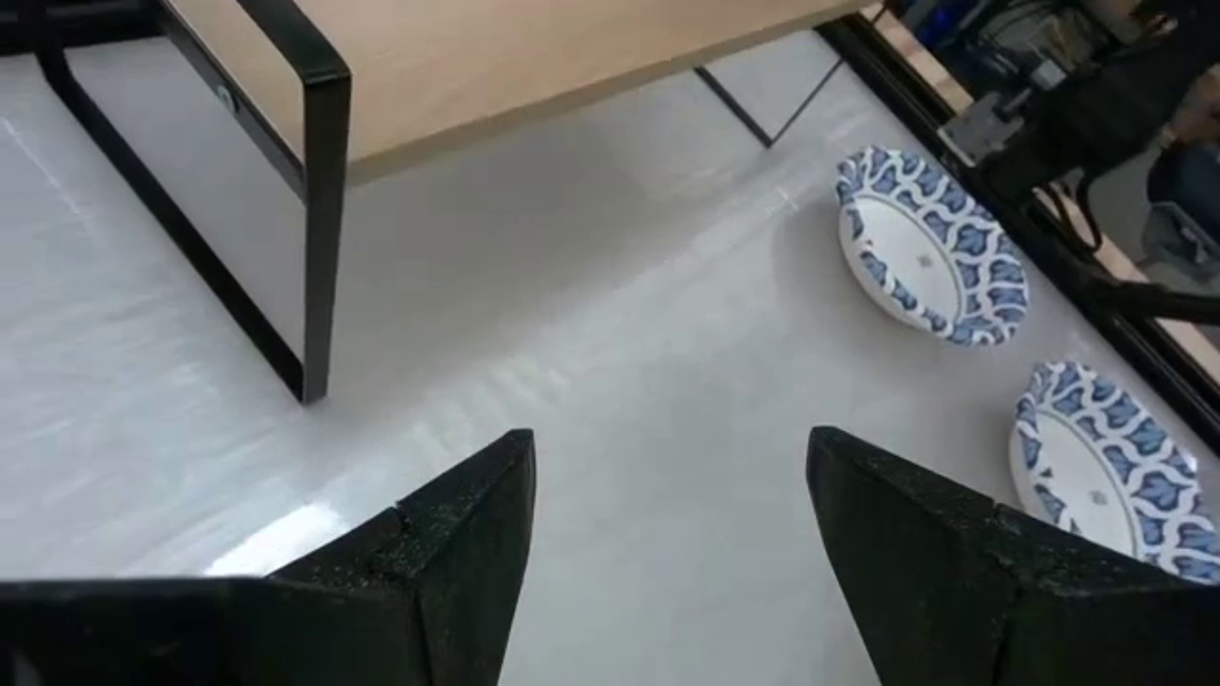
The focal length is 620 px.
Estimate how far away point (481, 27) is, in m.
0.212
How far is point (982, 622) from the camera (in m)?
0.062
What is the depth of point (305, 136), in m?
0.144
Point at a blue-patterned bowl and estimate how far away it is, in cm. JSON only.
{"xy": [935, 263], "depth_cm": 55.1}
